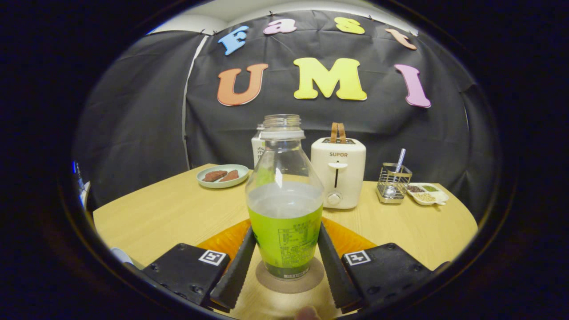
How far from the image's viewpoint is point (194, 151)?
29.33 inches

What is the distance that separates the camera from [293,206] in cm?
9.4

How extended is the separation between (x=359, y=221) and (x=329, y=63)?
0.691m

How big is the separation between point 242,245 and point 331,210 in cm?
29.4

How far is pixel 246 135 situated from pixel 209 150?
27.7 cm

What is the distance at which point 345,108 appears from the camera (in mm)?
503

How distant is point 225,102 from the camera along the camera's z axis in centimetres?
62.3

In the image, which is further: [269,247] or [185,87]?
[185,87]

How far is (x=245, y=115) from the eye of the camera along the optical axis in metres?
0.613

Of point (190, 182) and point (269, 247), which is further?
point (190, 182)

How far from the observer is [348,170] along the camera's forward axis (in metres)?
0.288

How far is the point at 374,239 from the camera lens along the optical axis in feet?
0.659

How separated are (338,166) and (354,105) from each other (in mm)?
378

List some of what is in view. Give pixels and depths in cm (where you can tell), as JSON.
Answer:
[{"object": "white toaster", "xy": [338, 175], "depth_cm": 29.5}, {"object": "orange mat", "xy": [226, 240], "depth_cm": 9.4}, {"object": "bottle", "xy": [284, 200], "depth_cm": 9.5}, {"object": "pale wooden table", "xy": [169, 213]}, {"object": "small dish", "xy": [428, 194]}, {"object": "round brown coaster", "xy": [311, 280]}]

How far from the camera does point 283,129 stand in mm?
102

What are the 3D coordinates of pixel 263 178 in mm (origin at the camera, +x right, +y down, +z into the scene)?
(-18, 13, 101)

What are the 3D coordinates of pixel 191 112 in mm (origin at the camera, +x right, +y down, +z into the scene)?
(-599, -360, 680)

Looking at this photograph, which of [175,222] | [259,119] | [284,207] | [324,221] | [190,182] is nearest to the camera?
[284,207]
